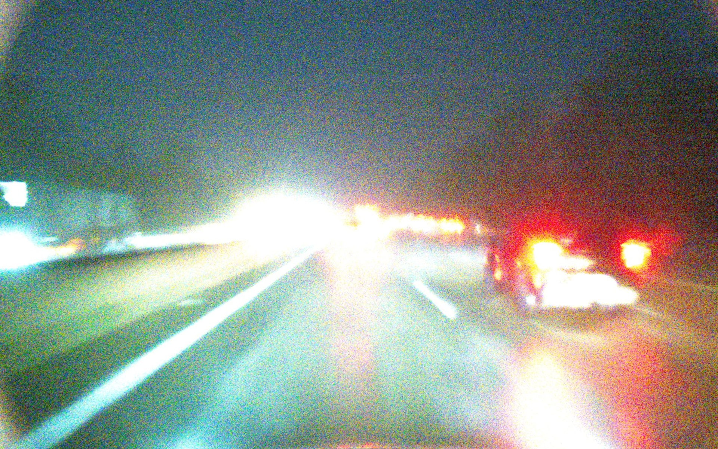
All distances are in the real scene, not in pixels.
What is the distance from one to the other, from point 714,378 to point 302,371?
4.30 metres

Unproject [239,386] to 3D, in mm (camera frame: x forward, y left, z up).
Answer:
(5777, 1203, -1512)

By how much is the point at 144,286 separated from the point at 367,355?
4.88m

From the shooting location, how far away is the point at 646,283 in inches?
318

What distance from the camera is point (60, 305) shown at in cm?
733

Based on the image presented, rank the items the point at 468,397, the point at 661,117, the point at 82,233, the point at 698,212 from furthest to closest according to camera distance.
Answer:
the point at 661,117, the point at 698,212, the point at 82,233, the point at 468,397

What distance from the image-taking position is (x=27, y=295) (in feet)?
21.9

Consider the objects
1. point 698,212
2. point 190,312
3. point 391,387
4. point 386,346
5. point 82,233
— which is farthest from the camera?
point 698,212

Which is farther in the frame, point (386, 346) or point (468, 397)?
point (386, 346)

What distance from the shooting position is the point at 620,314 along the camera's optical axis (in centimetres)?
808

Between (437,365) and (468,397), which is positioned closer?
(468,397)

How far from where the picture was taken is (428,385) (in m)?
5.91

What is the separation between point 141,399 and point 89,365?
5.44 feet

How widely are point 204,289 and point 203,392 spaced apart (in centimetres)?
826

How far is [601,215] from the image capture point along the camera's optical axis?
8398 mm

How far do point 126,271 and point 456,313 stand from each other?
219 inches

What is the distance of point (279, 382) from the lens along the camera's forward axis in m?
6.00

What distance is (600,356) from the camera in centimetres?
726

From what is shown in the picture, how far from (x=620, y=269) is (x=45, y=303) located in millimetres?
7207

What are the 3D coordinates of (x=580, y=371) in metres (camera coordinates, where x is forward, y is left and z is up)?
(6.68, -2.38, -1.58)

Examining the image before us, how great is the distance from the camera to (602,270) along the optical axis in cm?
815

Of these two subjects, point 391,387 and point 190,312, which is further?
point 190,312

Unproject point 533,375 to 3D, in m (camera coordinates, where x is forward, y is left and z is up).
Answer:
(6.33, -1.77, -1.54)
